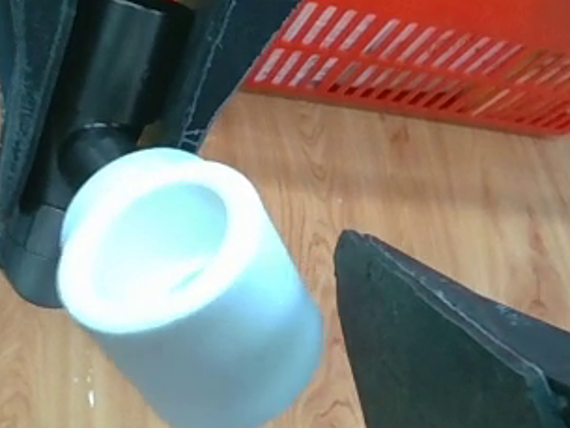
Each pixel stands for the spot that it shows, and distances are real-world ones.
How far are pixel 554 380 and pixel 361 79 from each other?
54.6 cm

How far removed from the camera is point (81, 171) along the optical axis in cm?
17.7

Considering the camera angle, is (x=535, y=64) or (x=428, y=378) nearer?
(x=428, y=378)

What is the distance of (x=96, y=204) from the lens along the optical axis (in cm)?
13.2

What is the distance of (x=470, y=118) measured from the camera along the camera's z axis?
0.696 meters

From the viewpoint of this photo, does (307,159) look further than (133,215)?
Yes

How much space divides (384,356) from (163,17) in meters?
0.103

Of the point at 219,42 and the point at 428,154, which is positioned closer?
the point at 219,42

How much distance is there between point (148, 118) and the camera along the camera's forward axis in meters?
0.184

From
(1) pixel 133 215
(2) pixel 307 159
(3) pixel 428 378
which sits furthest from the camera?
(2) pixel 307 159

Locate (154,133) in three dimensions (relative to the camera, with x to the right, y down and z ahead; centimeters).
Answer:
(-3.1, -1.9, 18.5)

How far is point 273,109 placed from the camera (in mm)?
614

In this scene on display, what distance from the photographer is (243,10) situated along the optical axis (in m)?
0.170

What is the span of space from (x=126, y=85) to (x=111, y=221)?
2.29 inches

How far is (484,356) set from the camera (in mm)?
95

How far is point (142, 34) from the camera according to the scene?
6.81 inches

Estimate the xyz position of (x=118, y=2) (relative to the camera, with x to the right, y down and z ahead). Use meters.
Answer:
(-0.036, -0.046, 0.169)

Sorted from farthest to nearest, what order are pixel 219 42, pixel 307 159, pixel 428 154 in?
pixel 428 154 > pixel 307 159 > pixel 219 42

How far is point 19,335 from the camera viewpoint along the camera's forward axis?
43.1 cm

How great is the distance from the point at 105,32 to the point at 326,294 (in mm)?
83

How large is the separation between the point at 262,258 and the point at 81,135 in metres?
0.077

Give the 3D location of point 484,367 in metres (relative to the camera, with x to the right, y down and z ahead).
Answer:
(0.021, 0.016, 0.094)
